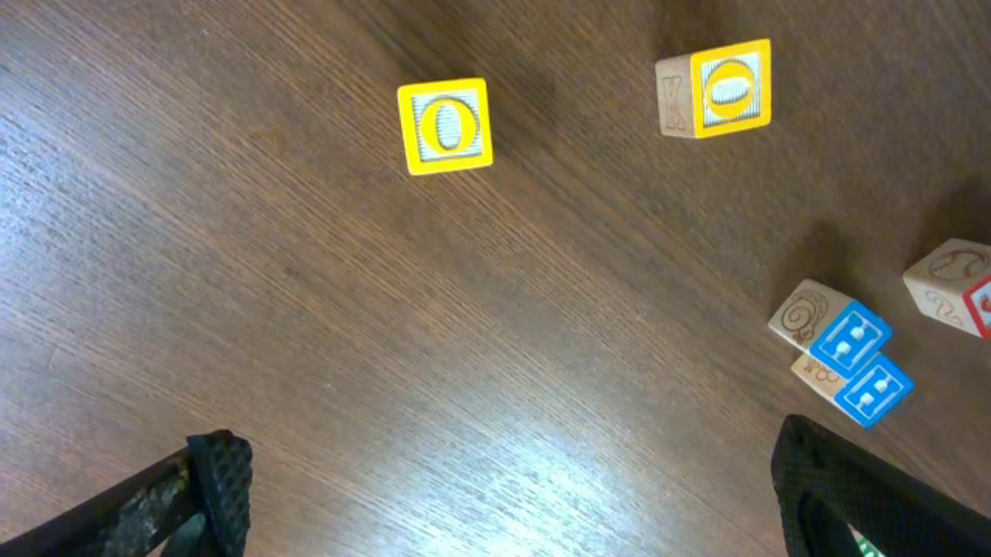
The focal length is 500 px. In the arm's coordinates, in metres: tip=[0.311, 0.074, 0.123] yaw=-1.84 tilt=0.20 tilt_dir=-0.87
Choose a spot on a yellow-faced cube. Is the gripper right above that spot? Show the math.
Yellow-faced cube: pixel (442, 105)
Going straight down, the gripper lands at: (460, 267)
Error right in the picture ≈ -0.006 m
Error up in the picture ≈ 0.067 m
Picture right, in the arm's axes = (cos(yaw), sin(yaw)) = (cos(-1.84), sin(-1.84)) = (-0.266, -0.964)
Picture up, in the arm's axes = (-sin(yaw), cos(yaw)) = (0.964, -0.266)
Move = error right × picture right + error up × picture up = -0.006 × (-0.266, -0.964) + 0.067 × (0.964, -0.266) = (0.066, -0.012) m
Goal = tip + move = (0.311, 0.074) + (0.066, -0.012) = (0.377, 0.062) m
Length of the move = √(0.066² + (-0.012)²) = 0.067 m
Lined up (within 0.02 m)? 0.067 ≥ 0.02, so no
